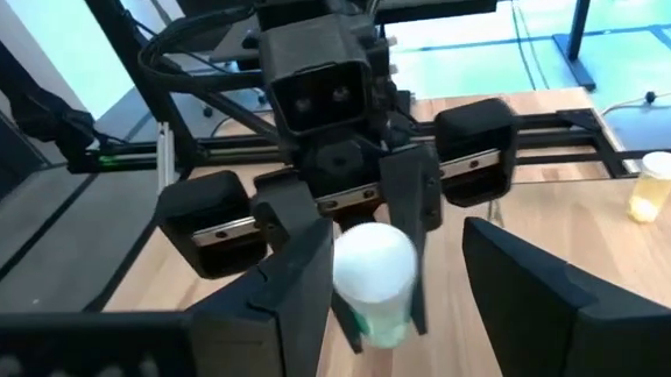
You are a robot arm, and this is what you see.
Under 10 cm from my fingertips to the yellow bottle at [665, 166]?
Answer:
No
